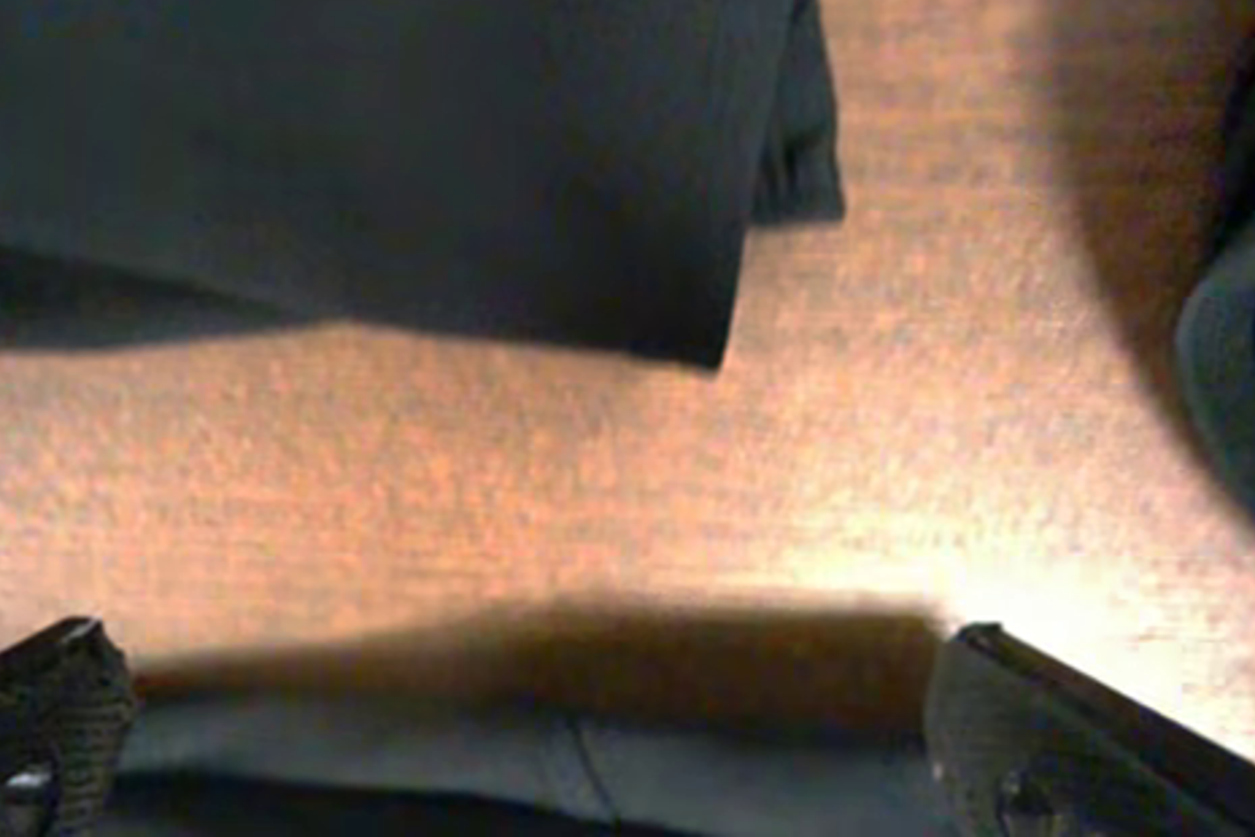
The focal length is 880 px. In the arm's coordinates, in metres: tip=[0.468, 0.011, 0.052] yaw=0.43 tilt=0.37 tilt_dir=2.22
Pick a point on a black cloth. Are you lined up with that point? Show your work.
Black cloth: pixel (98, 103)
Going straight down, the gripper lands at: (557, 527)
Gap right in the image ≈ -0.077 m
Gap up in the image ≈ 0.072 m
Image right, in the arm's axes = (cos(yaw), sin(yaw)) = (cos(0.43), sin(0.43)) = (0.909, 0.417)
Image up, in the arm's axes = (-sin(yaw), cos(yaw)) = (-0.417, 0.909)
Move = gap right × image right + gap up × image up = -0.077 × (0.909, 0.417) + 0.072 × (-0.417, 0.909) = (-0.100, 0.033) m
Goal = tip + move = (0.468, 0.011) + (-0.100, 0.033) = (0.368, 0.044) m
Distance to move = √((-0.100)² + 0.033²) = 0.105 m
Lined up (within 0.02 m)? 0.105 ≥ 0.02, so no
